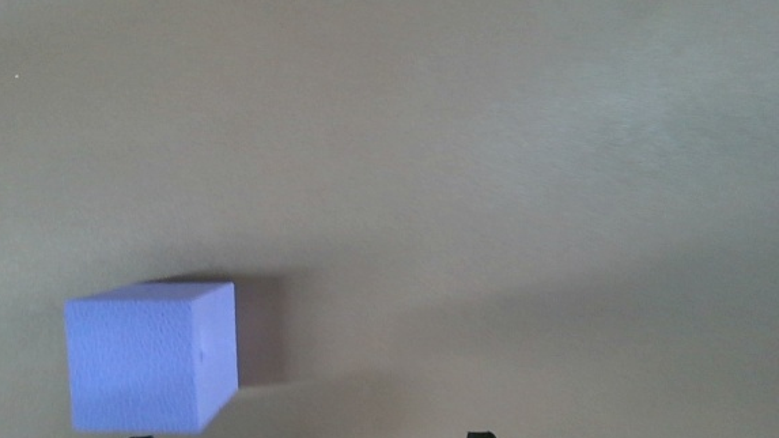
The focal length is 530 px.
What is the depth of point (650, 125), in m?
0.26
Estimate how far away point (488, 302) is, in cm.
27.5
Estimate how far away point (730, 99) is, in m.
0.26
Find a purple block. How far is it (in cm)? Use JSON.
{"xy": [151, 344], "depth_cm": 23.0}
